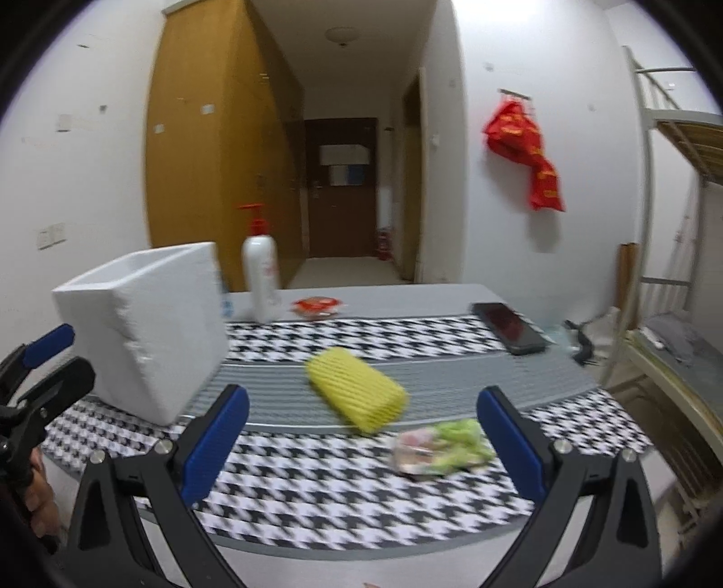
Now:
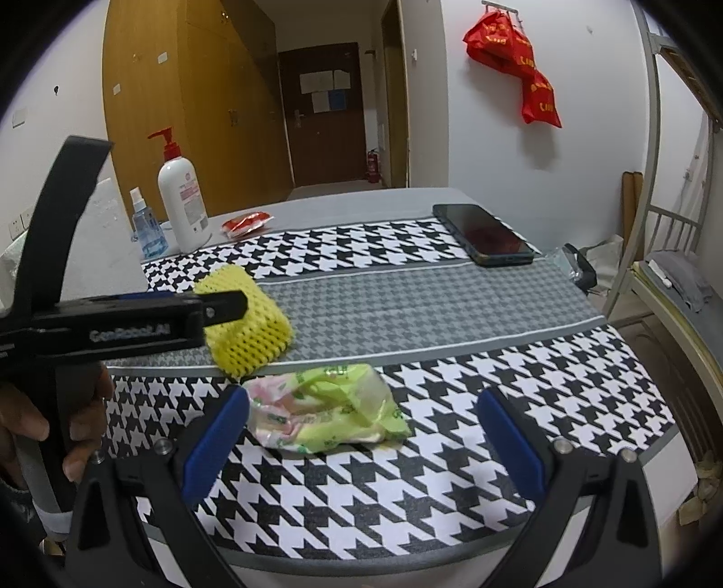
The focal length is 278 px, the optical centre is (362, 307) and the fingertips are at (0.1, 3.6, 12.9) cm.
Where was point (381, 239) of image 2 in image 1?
[438, 333]
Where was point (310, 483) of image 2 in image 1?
[441, 493]
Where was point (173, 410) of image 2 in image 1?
[312, 459]
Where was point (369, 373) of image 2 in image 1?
[474, 424]
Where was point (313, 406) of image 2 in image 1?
[443, 445]
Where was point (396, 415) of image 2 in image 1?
[486, 448]
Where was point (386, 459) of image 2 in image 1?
[481, 474]
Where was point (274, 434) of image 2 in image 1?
[418, 464]
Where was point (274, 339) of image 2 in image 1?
[396, 407]
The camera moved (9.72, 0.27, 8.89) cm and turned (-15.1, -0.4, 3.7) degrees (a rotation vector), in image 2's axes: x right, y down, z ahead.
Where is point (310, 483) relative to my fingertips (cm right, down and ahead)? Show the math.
Same point in image 1: (441, 493)
Lens distortion: too large to triangulate
Depth by eye: about 11.8 cm
Right of the camera: about -2.6 cm
Down from the camera: about 8.9 cm
Offset = (right, down, depth) - fingertips = (-2.6, 8.9, 11.8) - (0.1, 3.6, 12.9) = (-2.7, 5.3, -1.1) cm
Would the fingertips close on that exact spot? no
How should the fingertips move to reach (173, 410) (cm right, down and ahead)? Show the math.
Same point in image 1: (312, 459)
Lens distortion: too large to triangulate
Depth by eye: about 15.0 cm
Right of the camera: about -13.2 cm
Down from the camera: about 7.2 cm
Offset = (right, down, depth) - fingertips = (-13.2, 7.2, 15.0) - (0.1, 3.6, 12.9) = (-13.3, 3.6, 2.1) cm
Would the fingertips close on that exact spot? no
